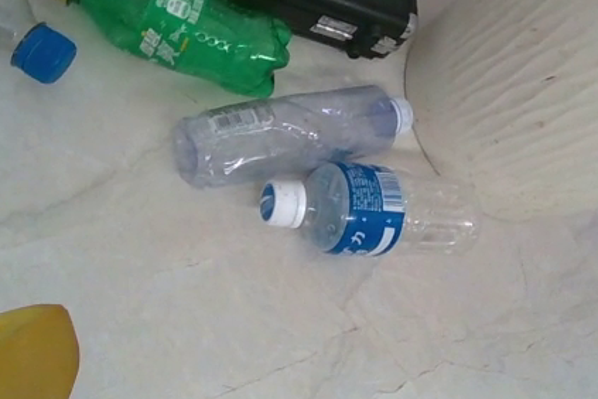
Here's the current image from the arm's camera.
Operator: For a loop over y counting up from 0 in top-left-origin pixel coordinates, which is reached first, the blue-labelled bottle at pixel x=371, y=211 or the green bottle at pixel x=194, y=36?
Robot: The green bottle
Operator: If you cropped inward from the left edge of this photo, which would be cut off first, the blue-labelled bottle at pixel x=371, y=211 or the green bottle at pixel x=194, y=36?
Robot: The green bottle
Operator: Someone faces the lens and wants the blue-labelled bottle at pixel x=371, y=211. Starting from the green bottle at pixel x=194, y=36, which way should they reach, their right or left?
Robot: Left
